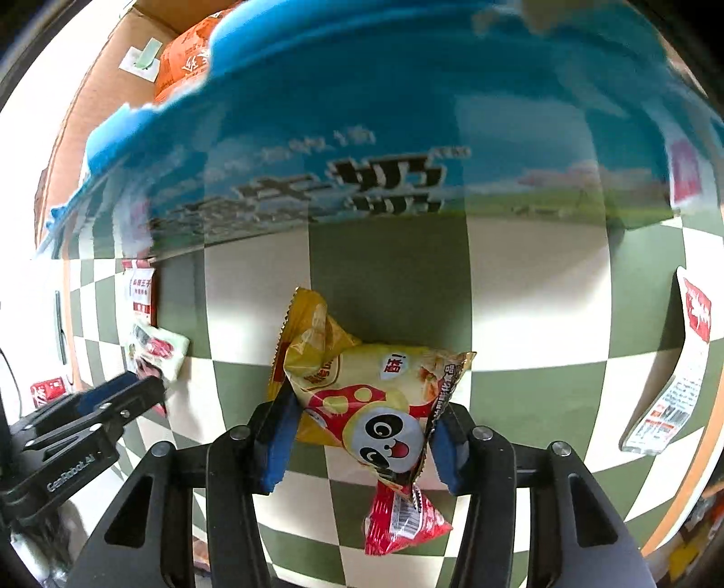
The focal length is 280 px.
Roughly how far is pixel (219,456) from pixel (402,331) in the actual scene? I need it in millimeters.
93
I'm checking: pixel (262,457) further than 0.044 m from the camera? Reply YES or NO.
YES
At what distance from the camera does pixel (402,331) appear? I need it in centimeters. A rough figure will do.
13
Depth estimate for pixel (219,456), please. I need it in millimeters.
61
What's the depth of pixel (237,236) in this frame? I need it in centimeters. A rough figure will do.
14
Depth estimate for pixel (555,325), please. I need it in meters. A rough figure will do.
0.11
